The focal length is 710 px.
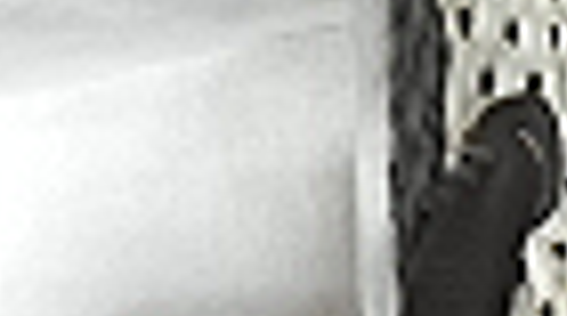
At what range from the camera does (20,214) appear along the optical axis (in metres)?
0.449

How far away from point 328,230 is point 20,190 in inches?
8.59

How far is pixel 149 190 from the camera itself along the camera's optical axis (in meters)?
0.386

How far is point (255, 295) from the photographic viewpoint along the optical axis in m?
0.348

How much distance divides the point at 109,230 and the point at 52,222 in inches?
1.85

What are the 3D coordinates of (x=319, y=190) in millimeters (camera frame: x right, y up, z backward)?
(17, -14, -321)

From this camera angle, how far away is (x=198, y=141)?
1.186 ft

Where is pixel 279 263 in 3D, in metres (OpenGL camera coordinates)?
(-0.001, -0.049, -0.338)

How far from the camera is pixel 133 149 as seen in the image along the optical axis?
1.277 feet

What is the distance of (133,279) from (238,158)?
101mm

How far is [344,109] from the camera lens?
12.08 inches

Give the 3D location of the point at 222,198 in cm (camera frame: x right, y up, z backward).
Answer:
(-2.9, -1.9, -35.6)

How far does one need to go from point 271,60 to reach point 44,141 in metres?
0.171

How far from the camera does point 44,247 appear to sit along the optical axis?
17.27 inches

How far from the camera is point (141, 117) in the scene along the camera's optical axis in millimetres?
383

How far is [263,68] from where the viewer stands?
1.095 ft
